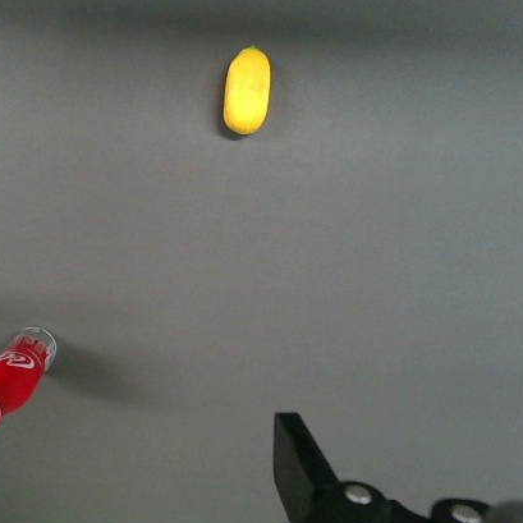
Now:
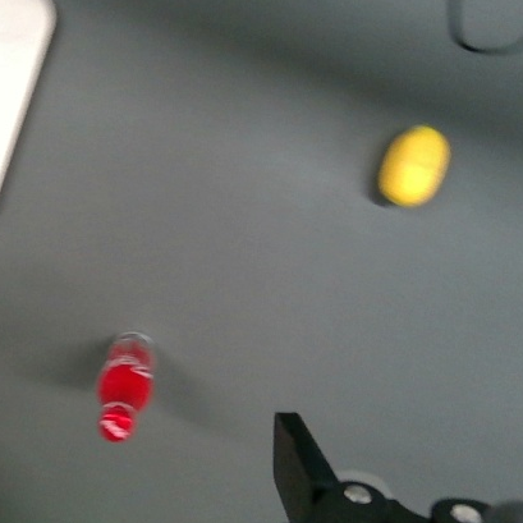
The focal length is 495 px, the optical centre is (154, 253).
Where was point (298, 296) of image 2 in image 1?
[179, 251]
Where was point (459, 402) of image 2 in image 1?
[373, 314]
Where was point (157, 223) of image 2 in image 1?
[20, 216]
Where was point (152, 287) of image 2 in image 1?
[34, 279]
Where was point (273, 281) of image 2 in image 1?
[149, 243]
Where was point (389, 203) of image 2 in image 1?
[237, 136]
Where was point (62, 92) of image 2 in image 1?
out of view
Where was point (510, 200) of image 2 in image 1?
[364, 98]
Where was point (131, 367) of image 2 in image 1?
[7, 362]
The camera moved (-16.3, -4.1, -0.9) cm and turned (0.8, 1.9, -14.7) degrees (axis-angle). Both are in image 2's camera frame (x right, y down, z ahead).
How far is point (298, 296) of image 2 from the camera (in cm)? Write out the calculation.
In image 1: (179, 251)
Lens distortion: small
Corrected for the turn = (179, 251) rotated by (-0.8, -1.9, 14.7) degrees = (162, 262)
Disparity in x = 162 − 298 = -136 px
Pixels from centre = 162 − 154 = 8 px
Depth = (focal length × move right − pixels from centre × move ahead) / disparity = (495 × (-16.3) − 8 × (-0.9)) / (-136) = (-8068.5 − (-7.2)) / (-136) = -8061.3 / (-136) = 59.3 cm
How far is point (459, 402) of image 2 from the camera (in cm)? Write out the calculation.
In image 1: (373, 314)
Lens distortion: small
Corrected for the turn = (373, 314) rotated by (-0.8, -1.9, 14.7) degrees = (331, 371)
Disparity in x = 331 − 459 = -128 px
Pixels from centre = 331 − 154 = 177 px
Depth = (focal length × move right − pixels from centre × move ahead) / disparity = (495 × (-16.3) − 177 × (-0.9)) / (-128) = (-8068.5 − (-159.3)) / (-128) = -7909.2 / (-128) = 61.8 cm
